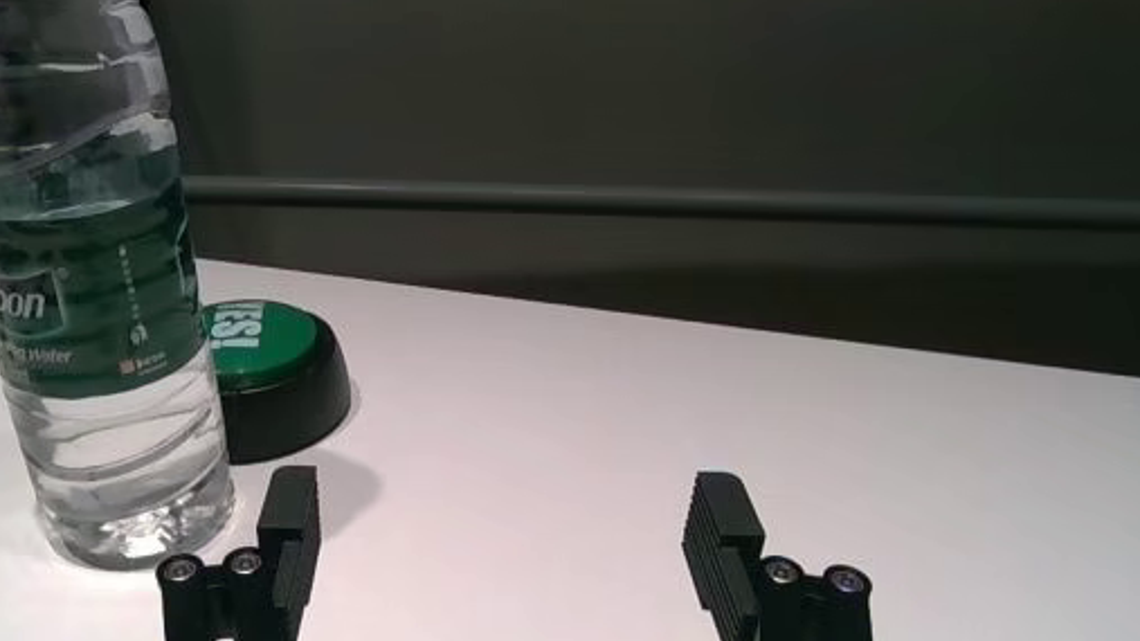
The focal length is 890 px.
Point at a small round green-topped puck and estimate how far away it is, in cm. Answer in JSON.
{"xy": [284, 381], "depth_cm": 33.2}
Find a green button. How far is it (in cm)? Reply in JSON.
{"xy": [264, 340], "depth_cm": 33.9}
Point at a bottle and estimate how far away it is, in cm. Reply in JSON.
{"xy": [39, 77], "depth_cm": 20.5}
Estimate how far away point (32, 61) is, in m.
0.203
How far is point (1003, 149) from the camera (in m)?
0.770
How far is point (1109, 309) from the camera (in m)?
0.833
